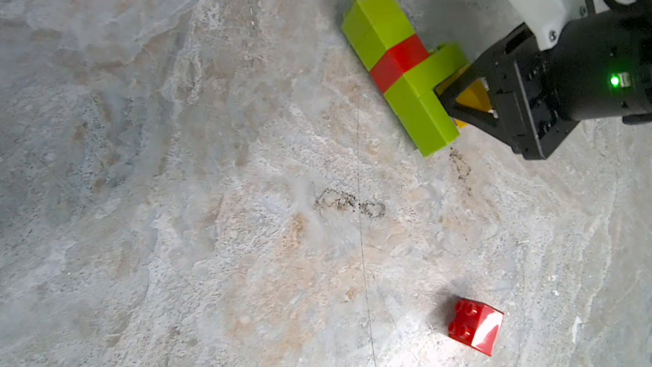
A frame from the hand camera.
The true width of the loose red lego brick is 3.3cm.
From the lens, the giraffe is about 28.6cm away.
